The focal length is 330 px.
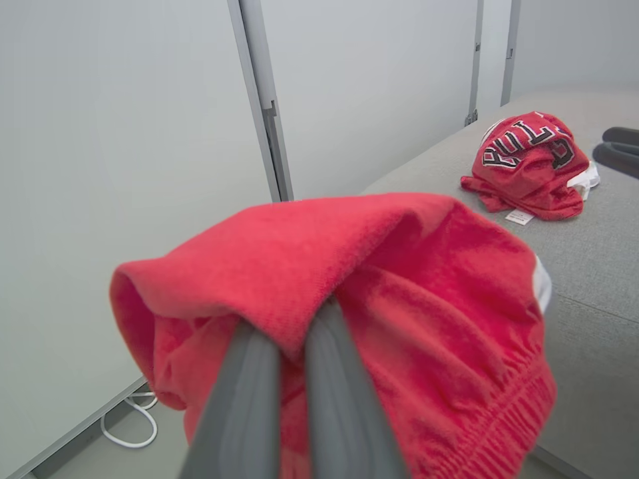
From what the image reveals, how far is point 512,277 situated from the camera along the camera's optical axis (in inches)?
4.82

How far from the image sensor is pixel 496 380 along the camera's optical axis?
0.106 metres

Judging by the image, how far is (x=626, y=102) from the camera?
0.750 metres

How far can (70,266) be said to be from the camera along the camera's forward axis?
49.7 centimetres

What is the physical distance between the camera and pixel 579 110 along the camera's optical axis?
0.738 m

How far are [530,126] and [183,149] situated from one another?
1.789 ft

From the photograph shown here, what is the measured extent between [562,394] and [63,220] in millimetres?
700

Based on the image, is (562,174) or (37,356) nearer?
(562,174)

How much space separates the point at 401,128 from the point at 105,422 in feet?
3.707

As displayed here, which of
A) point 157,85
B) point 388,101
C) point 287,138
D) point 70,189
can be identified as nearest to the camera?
point 70,189

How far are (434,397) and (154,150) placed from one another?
0.589 metres

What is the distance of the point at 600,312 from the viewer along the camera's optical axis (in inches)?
13.02

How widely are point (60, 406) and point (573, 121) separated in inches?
44.94

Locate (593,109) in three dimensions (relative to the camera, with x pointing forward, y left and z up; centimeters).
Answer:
(73.0, -61.8, 29.4)

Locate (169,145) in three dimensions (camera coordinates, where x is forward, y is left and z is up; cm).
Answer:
(56.3, 26.9, 17.0)

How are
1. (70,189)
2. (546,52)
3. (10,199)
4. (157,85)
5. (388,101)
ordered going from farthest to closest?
(546,52) > (388,101) > (157,85) > (70,189) > (10,199)

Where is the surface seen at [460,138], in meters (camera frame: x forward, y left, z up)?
(0.741, -0.319, 0.230)

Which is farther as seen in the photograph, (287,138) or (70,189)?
(287,138)

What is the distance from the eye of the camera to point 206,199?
0.650 m

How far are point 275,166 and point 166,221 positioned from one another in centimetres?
28.7

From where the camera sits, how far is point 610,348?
1.056 feet

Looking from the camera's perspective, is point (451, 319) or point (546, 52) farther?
point (546, 52)

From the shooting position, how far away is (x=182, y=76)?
1.788ft
